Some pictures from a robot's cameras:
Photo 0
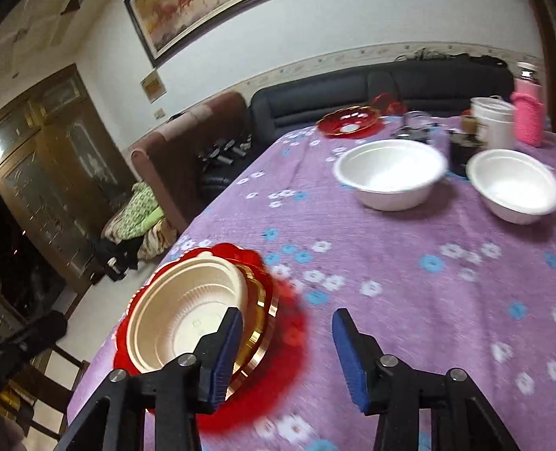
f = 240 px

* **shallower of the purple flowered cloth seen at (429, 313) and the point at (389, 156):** the purple flowered cloth seen at (429, 313)
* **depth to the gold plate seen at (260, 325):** 18.8 centimetres
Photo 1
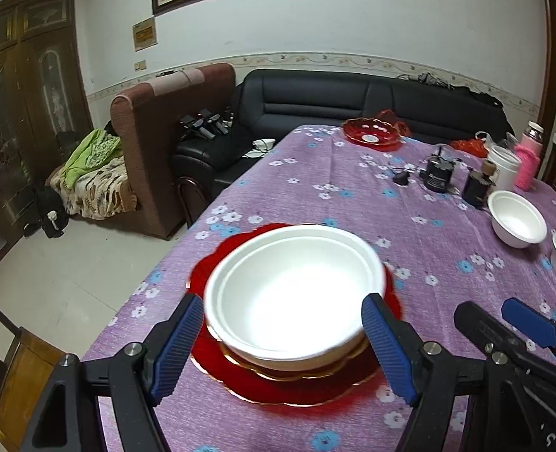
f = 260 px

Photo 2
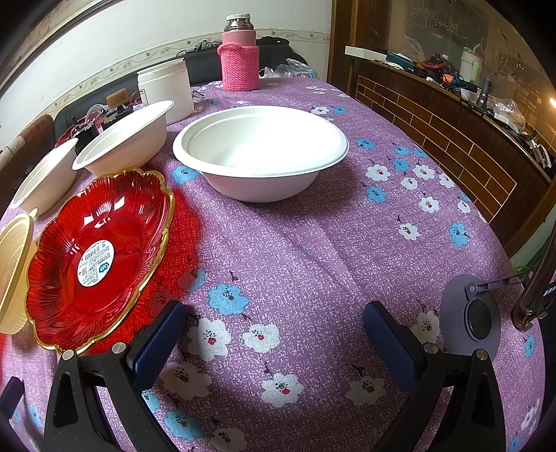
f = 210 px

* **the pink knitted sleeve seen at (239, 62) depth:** 30.6 centimetres
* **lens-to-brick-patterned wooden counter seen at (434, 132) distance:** 55.2 centimetres
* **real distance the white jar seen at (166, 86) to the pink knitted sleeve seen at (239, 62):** 16.9 centimetres
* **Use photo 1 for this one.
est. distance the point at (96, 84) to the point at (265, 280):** 327.5 centimetres
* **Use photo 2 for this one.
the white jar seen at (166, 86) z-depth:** 22.8 centimetres
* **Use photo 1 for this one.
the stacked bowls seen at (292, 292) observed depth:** 25.9 centimetres
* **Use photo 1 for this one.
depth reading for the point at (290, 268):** 26.9 centimetres
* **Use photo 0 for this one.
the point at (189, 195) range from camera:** 137.8 centimetres
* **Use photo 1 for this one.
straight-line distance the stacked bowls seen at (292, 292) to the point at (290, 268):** 2.6 centimetres
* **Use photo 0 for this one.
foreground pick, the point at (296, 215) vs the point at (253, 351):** the point at (253, 351)
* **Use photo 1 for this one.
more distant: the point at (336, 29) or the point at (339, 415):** the point at (336, 29)
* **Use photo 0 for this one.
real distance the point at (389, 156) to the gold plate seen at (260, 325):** 30.4 centimetres
